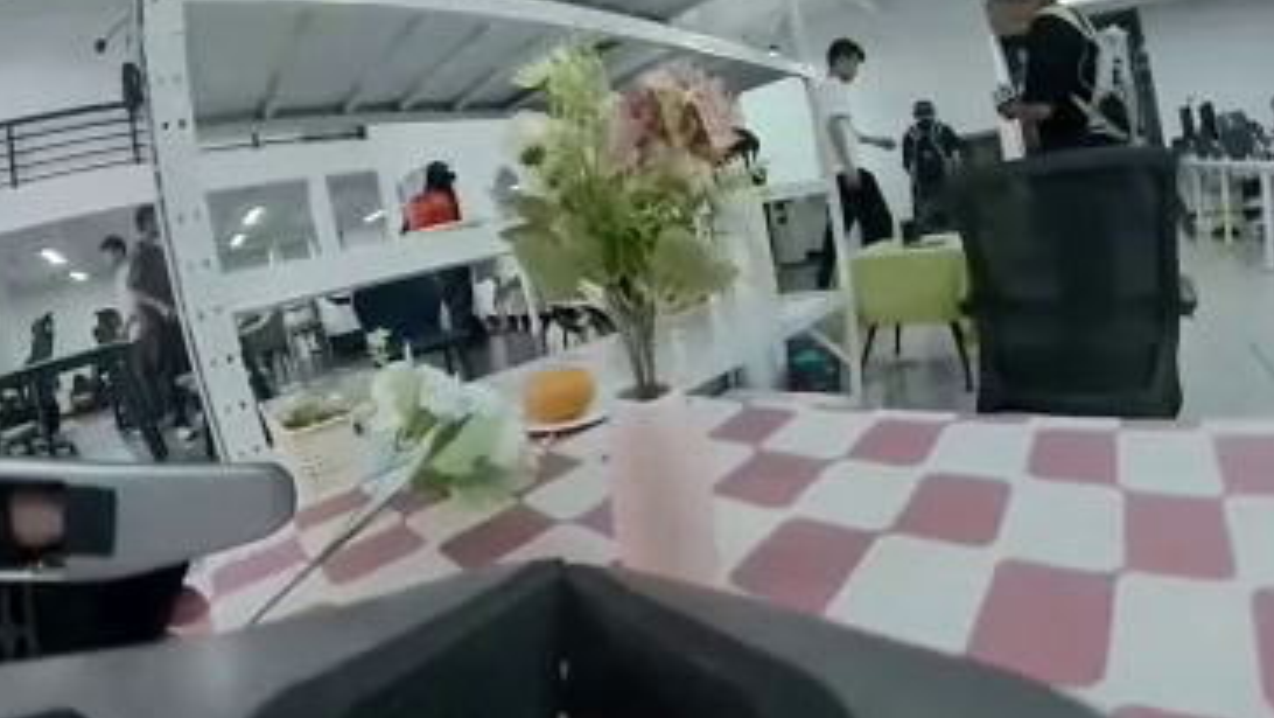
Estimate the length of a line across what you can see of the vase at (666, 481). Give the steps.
True size: about 5.2 cm
Opposite edges: (610, 489), (707, 476)
Apparent size = sqrt((707 - 610)^2 + (489 - 476)^2) = 98 px
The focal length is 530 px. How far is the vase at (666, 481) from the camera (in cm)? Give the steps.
Distance from the camera = focal length * true size / apparent size = 530 * 5.2 / 98 = 28.1 cm
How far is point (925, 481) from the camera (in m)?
0.331
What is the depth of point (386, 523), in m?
0.460
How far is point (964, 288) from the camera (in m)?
1.984
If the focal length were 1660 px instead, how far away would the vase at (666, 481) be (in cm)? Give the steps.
Distance from the camera = focal length * true size / apparent size = 1660 * 5.2 / 98 = 88.1 cm
